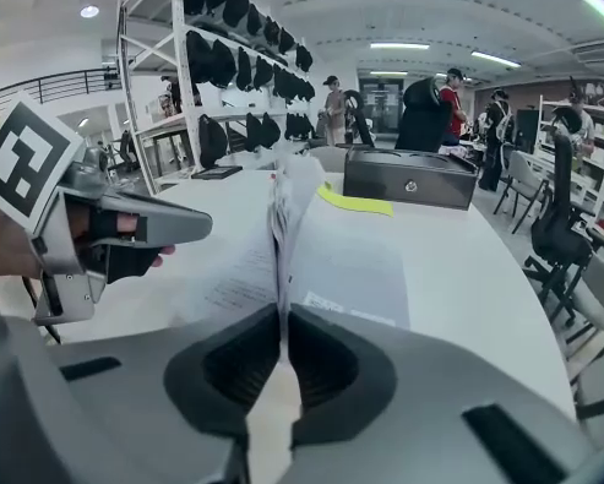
Of the surface at [244, 227] and the surface at [249, 289], which is a longer way from the camera? Answer in a sentence.
The farther one is the surface at [244, 227].
How far back from the lens is the surface at [368, 162]? Tell me briefly.
11.7 inches from the camera.
How far does the surface at [270, 151] lie from the point of view of this shot? Tell me briefly.
52.3 inches or so.
Tell me the distance between the camera and the surface at [232, 244]. Tell me briefly.
About 9.3 inches from the camera.
Looking at this photo, what's the depth of the surface at [434, 79]? Answer in a sentence.
I'd say 22.6 inches.
Taking depth into account, what's the distance between the surface at [244, 227] and the surface at [434, 79]? Answer in a sentence.
I get 42.2 inches.
